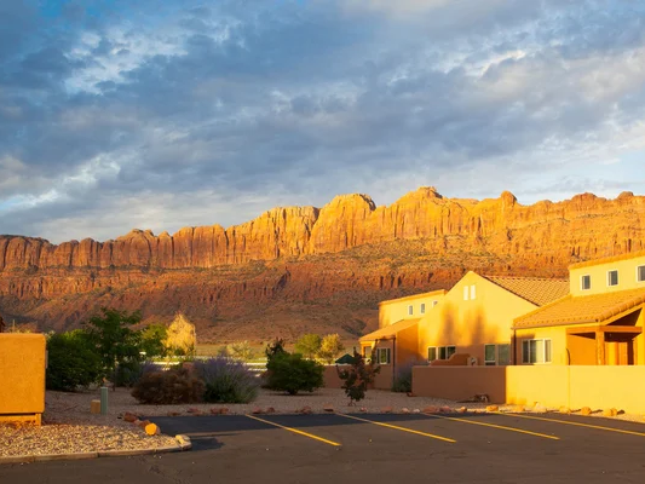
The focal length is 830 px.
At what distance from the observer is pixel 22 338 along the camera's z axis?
16753 mm

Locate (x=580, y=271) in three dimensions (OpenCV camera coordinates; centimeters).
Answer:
(1047, 120, 3350)

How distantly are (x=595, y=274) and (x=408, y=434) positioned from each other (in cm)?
1724

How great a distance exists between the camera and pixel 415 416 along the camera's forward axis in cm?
2311

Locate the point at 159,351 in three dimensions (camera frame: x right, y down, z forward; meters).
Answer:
(-10.01, 6.71, 51.04)

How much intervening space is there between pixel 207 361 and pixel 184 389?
2.67m

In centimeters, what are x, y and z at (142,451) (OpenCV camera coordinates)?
(-311, 362, 1436)

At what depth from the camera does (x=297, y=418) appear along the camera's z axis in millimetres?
22798

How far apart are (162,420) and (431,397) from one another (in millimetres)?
15489

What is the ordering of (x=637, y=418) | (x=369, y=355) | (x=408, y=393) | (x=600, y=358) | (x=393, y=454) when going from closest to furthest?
(x=393, y=454)
(x=637, y=418)
(x=600, y=358)
(x=408, y=393)
(x=369, y=355)

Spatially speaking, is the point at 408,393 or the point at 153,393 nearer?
the point at 153,393

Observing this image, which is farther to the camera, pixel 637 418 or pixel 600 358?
pixel 600 358

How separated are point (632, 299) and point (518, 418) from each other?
308 inches

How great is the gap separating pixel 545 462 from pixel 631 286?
59.8 ft

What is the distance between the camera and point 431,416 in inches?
907

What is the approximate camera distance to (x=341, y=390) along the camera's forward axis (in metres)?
43.7

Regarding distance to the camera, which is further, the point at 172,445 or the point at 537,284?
the point at 537,284

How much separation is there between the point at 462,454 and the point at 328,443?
2.93 meters

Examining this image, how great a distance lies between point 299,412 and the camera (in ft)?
81.3

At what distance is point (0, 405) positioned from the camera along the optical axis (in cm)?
1654

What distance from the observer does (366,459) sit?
1411 centimetres

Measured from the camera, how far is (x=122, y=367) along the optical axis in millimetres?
39178

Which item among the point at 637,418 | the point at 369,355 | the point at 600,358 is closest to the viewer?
the point at 637,418
